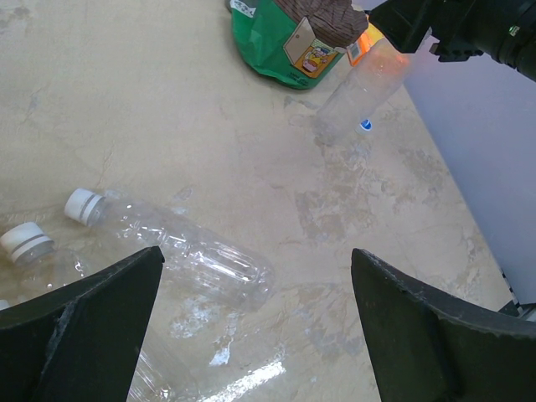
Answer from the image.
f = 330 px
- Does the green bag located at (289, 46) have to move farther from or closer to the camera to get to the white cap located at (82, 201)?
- Closer.
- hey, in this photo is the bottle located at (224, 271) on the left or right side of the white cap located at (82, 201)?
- Right.
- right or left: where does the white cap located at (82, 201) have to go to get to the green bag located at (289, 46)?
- Right.
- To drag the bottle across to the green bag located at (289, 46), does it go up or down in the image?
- Up.
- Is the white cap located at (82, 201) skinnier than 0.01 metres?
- No.
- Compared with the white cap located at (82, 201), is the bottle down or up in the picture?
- Down.
